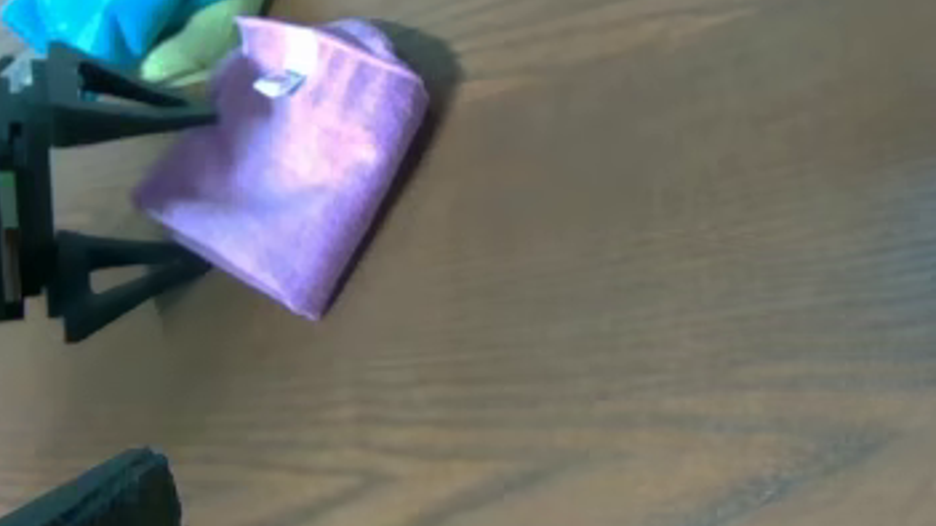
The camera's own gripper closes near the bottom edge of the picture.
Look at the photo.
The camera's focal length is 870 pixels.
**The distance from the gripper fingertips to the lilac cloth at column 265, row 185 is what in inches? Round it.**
14 inches

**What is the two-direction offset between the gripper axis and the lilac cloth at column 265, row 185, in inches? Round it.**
left by 6 inches, down by 4 inches

